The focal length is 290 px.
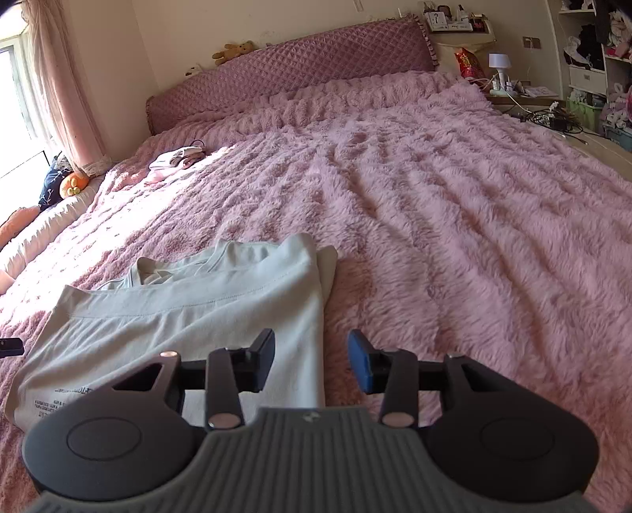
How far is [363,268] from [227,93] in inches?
73.09

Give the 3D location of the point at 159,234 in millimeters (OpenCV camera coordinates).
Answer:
(-319, -65, 562)

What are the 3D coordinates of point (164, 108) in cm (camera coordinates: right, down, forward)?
(-107.9, -115.1, 176.0)

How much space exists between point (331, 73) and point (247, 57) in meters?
0.583

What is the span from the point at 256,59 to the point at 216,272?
176.7 cm

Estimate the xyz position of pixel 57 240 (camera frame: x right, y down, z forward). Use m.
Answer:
(-1.149, -0.113, 0.965)

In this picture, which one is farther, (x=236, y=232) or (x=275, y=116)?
(x=275, y=116)

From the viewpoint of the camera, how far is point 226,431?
5.2 cm

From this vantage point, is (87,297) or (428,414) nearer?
(428,414)

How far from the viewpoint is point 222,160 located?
103.1 centimetres

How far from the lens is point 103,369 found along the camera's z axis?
26.5 centimetres

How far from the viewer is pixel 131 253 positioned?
534mm

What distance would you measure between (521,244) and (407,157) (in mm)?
341

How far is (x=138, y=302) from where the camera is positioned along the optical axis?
35.7 centimetres

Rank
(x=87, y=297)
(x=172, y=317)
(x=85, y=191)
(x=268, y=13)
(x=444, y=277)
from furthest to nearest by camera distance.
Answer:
(x=268, y=13)
(x=85, y=191)
(x=87, y=297)
(x=172, y=317)
(x=444, y=277)

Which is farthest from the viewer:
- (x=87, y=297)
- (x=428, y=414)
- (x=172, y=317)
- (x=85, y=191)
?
(x=85, y=191)

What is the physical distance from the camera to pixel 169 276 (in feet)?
1.307

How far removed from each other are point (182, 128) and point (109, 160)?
1.661 feet

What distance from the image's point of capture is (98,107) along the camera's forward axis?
1.309m

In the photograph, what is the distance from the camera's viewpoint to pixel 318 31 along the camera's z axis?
1531 mm

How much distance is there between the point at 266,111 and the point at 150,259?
46.61 inches

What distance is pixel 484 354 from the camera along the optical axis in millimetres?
178

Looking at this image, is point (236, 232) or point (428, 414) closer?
point (428, 414)
